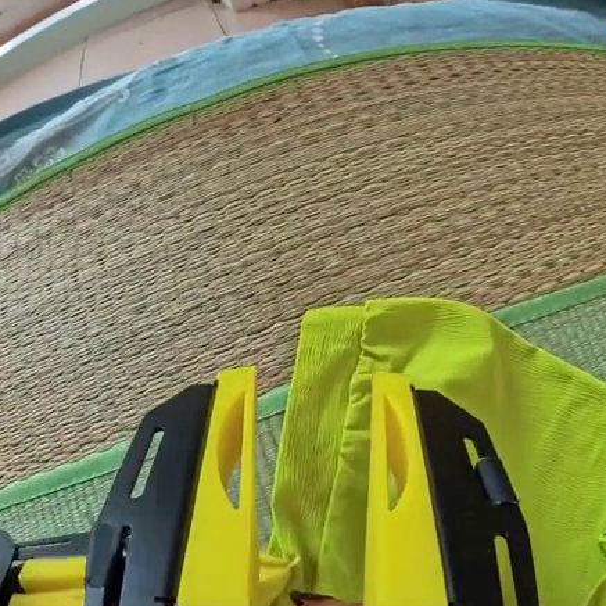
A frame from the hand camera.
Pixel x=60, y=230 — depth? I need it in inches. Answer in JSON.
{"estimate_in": 10.9}
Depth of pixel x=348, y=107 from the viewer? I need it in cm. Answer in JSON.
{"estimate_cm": 29.0}
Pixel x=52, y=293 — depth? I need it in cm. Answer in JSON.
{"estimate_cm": 25.5}
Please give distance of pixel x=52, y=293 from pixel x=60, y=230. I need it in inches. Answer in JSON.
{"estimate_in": 2.2}
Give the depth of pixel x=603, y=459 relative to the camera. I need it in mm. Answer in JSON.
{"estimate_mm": 161}
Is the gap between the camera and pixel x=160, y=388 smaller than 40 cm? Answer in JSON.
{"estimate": true}
